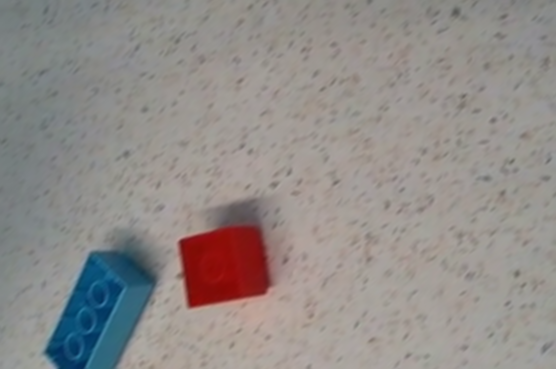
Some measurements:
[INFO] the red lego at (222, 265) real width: 39 millimetres
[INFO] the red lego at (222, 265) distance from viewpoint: 305 millimetres
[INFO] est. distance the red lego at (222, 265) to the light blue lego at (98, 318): 87 millimetres
